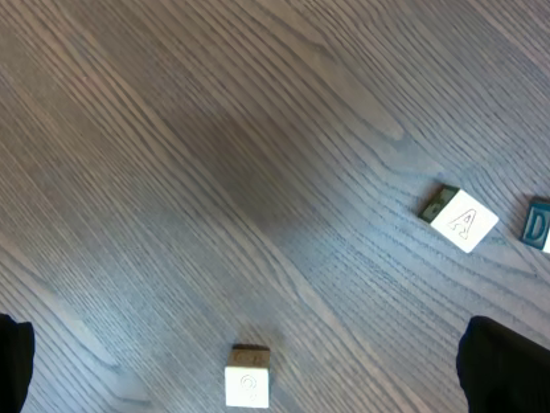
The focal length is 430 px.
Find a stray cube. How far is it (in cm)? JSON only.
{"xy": [246, 371], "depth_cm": 30.1}
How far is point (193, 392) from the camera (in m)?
0.34
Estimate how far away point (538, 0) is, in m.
0.28
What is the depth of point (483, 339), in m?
0.08
